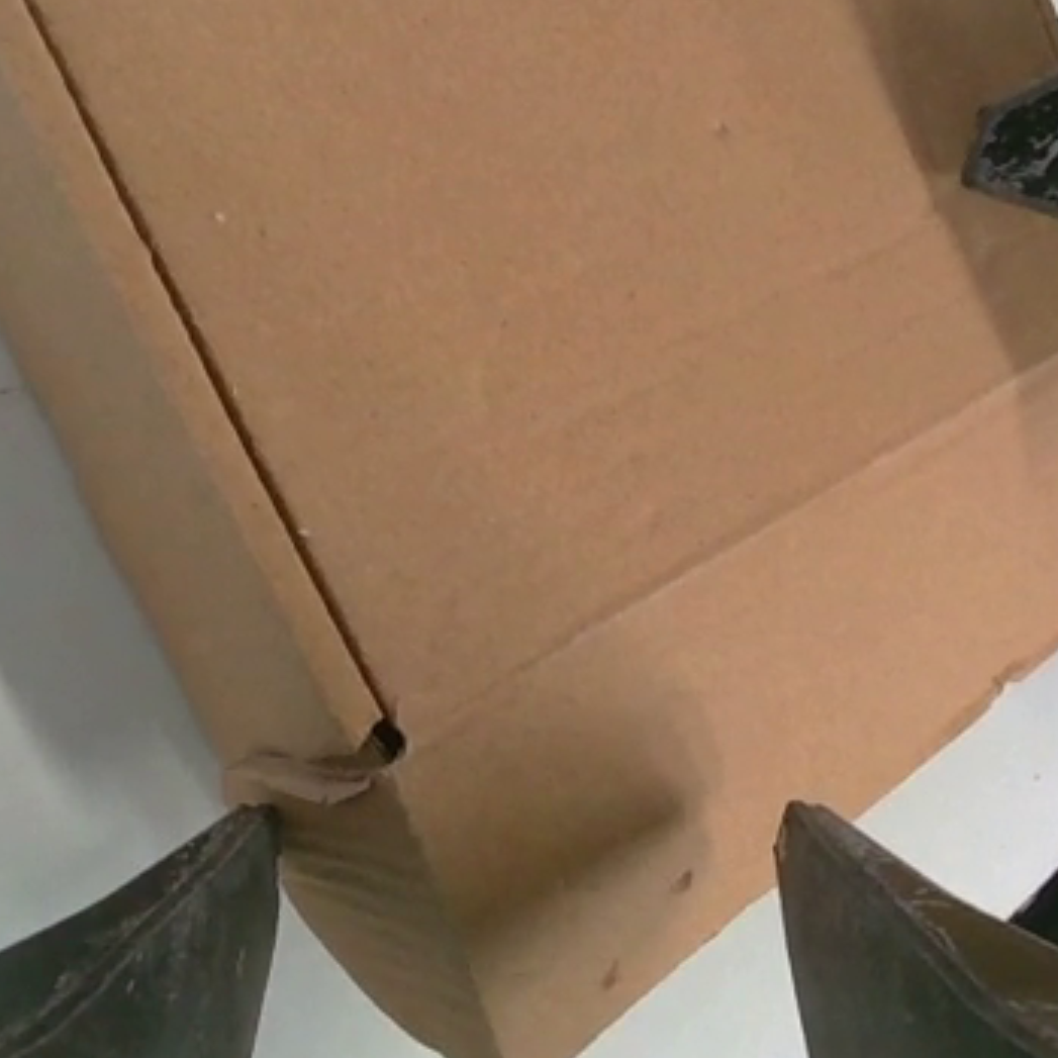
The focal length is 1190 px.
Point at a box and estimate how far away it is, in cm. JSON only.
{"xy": [559, 377], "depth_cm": 14.6}
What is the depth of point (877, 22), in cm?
18.3
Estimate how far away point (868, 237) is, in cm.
17.6
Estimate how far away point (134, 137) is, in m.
0.123
